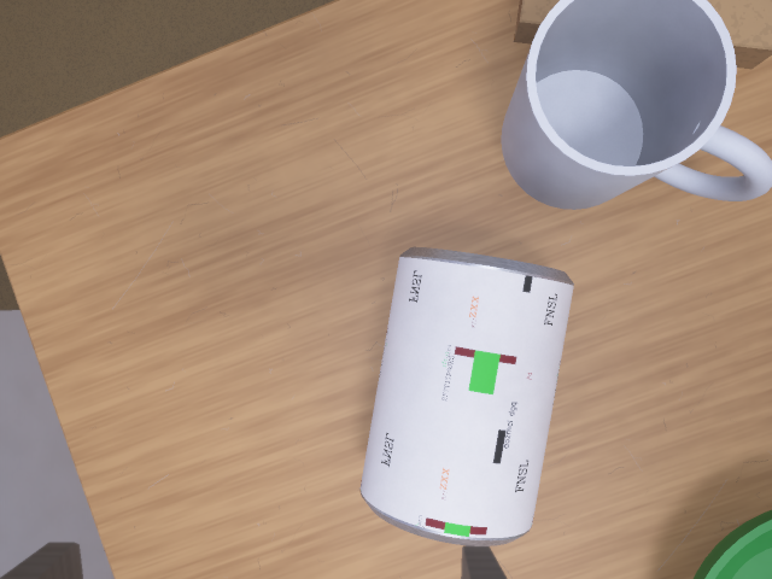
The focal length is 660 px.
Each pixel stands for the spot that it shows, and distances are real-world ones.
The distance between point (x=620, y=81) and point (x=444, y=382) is 6.6 in.
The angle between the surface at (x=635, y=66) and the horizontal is 90 degrees.
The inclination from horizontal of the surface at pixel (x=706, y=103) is 90 degrees.
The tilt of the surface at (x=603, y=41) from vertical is 0 degrees.
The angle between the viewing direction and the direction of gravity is 5 degrees.
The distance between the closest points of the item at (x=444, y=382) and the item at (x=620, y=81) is 1.3 in.
